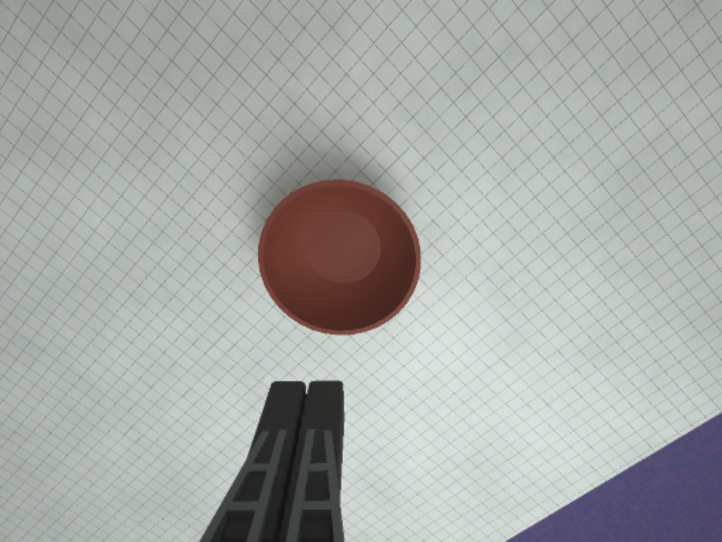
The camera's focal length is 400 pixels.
Tell me the distance from the viewpoint to the bowl seen at <339, 257>.

25.1 centimeters

What's the depth to pixel <463, 487>?

31.6 centimeters

Work out how far pixel <459, 62> is from the camera's viewpoint.

21.5 centimeters

How far does pixel <518, 292> lie from the point of view of this shot?

25.8 centimeters

